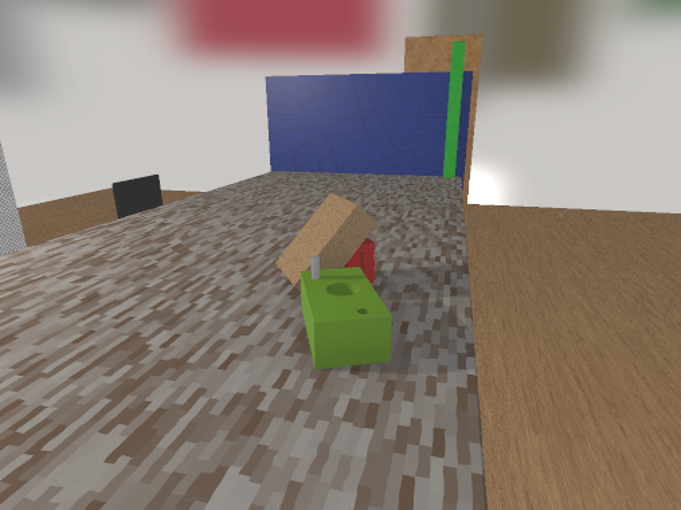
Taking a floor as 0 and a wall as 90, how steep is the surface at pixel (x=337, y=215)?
48 degrees
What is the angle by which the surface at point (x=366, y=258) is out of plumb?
0 degrees
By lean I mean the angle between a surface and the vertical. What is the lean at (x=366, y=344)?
0 degrees
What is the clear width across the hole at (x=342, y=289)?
0.039m
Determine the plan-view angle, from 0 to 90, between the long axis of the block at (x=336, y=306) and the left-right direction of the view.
80 degrees
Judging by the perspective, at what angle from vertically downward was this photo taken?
71 degrees
